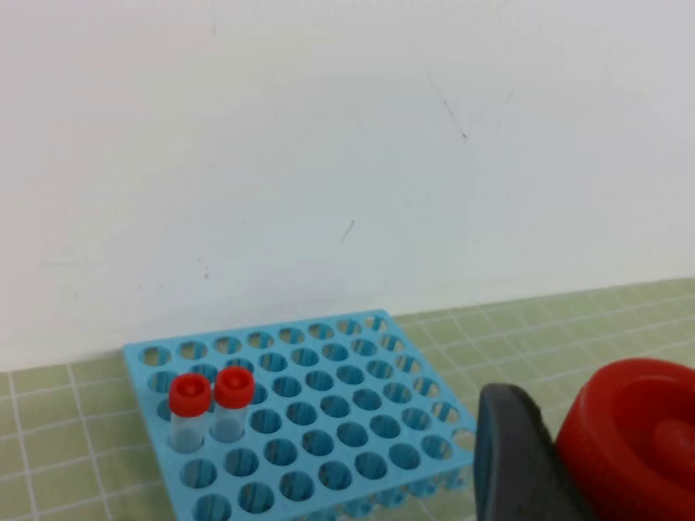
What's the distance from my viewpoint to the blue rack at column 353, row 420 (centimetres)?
56.3 centimetres from the camera.
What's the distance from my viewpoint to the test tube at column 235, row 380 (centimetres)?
49.3 centimetres from the camera.
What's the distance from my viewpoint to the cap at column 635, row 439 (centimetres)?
10.2 centimetres from the camera.
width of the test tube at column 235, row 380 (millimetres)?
I'd say 22 millimetres.
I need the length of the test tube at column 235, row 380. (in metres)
Probably 0.062 metres.
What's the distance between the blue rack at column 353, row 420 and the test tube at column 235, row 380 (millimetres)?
My estimate is 122 millimetres.
